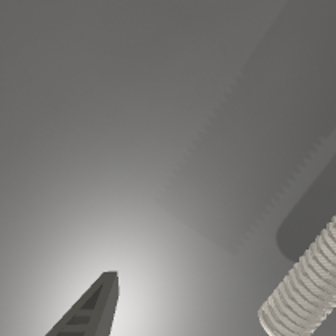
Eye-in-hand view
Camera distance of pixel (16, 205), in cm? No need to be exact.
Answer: 25
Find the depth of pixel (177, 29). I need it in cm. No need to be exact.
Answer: 21
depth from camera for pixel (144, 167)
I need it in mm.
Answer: 234
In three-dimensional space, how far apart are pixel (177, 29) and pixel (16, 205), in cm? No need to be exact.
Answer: 9
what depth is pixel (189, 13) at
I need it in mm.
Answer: 208
